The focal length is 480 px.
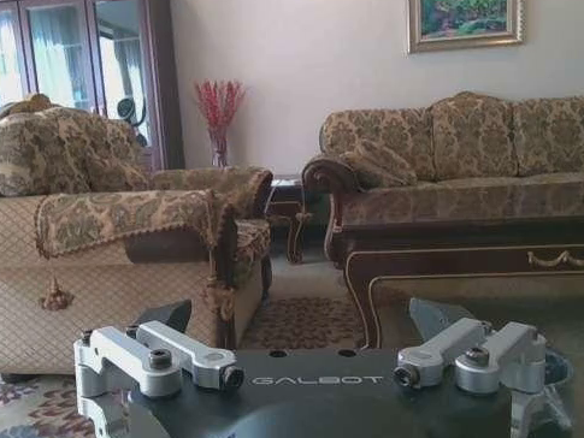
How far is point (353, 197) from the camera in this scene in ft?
7.40

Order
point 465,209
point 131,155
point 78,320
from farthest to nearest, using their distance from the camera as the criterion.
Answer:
point 131,155 > point 465,209 > point 78,320

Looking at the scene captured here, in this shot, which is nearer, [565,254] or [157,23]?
[565,254]

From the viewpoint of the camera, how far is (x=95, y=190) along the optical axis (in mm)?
1802

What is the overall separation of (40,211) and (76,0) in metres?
2.49

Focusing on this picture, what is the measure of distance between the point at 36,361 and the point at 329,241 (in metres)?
1.79

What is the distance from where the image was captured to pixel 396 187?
2.85 metres

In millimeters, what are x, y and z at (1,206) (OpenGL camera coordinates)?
(-920, 40, -1467)

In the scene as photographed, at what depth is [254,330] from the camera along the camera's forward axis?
2.06m

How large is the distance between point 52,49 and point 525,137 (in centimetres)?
342.2

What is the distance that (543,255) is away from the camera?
1604 millimetres

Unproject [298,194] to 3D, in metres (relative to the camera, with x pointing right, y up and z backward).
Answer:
(0.036, 0.152, -2.914)

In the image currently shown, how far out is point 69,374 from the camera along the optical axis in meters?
1.51

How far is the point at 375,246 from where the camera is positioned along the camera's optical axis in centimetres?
165.3

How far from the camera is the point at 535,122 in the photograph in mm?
3186

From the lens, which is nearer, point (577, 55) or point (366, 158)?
point (366, 158)

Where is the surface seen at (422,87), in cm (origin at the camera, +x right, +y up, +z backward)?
(96.9, 98.5, -352.7)

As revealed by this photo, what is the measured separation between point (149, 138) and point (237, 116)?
718 millimetres

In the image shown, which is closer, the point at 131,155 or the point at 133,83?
the point at 131,155

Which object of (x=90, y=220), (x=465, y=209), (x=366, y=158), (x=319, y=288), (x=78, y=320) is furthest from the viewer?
(x=366, y=158)

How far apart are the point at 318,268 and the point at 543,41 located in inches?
91.35

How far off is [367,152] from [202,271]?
1657mm

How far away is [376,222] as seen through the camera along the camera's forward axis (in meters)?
1.64
